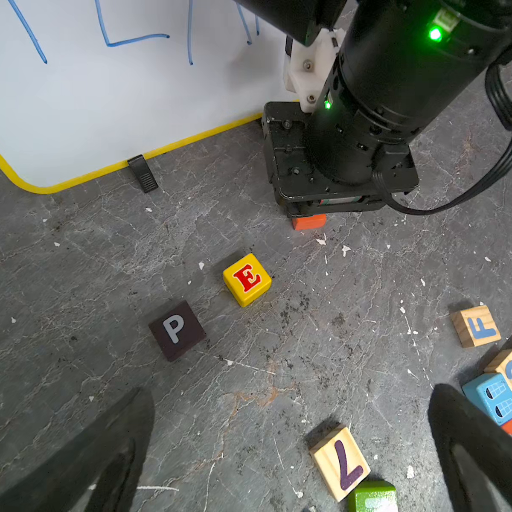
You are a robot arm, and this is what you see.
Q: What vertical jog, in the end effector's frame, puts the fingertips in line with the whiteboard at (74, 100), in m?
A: up by 0.082
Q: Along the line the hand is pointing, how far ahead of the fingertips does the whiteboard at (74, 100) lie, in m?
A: 0.167
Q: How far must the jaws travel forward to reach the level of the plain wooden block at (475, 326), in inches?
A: 5.2
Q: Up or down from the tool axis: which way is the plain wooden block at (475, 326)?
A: down
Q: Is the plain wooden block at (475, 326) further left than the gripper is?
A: No
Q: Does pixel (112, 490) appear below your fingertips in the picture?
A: Yes
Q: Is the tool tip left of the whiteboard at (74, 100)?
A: No
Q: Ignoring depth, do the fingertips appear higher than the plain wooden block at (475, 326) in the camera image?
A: No
